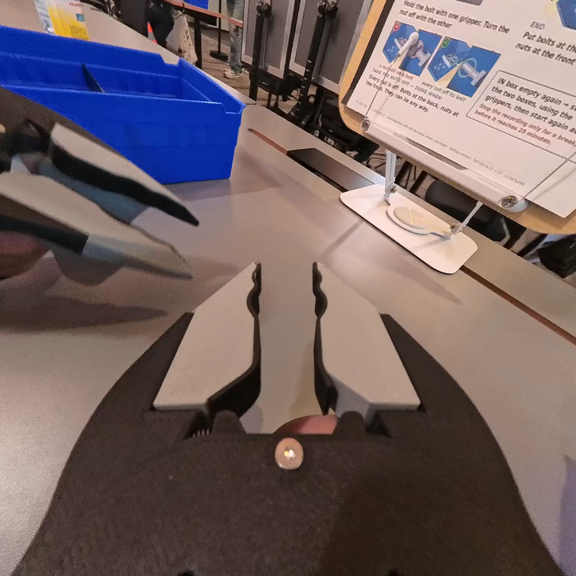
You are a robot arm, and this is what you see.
[request] How far from the camera would you say the point at column 235, row 409 is?
[reply] Roughly 0.071 m.
[request] How far from the camera would you say the point at column 36, row 313 is?
[reply] Roughly 0.185 m.
[request] How far from the camera would you say the point at column 479, row 348 is?
[reply] Roughly 0.270 m.
[request] How far from the camera would you say the point at column 166, row 397 is?
[reply] Roughly 0.064 m.
[request] How far from the camera would you say the point at column 287, row 59 is?
[reply] Roughly 0.832 m.
[request] How far from the camera would you say the point at column 294, row 273 is?
[reply] Roughly 0.280 m.
